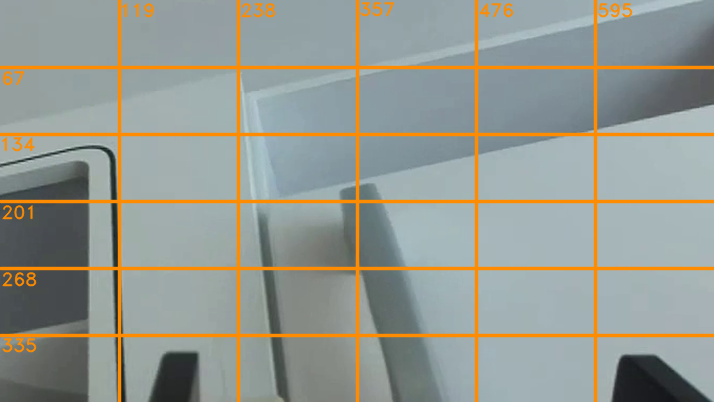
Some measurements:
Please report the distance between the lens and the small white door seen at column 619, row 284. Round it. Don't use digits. twenty-four centimetres
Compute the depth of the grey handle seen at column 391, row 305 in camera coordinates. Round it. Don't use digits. twenty centimetres
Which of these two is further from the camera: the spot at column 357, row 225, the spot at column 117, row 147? the spot at column 117, row 147
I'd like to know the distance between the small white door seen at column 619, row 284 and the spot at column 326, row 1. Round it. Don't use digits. twenty-five centimetres
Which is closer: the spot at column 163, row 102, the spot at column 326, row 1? the spot at column 163, row 102
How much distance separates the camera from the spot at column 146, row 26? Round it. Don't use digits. forty-two centimetres
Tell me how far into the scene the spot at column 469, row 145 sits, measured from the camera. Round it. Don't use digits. forty-one centimetres
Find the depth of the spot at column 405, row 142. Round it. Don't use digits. forty-one centimetres
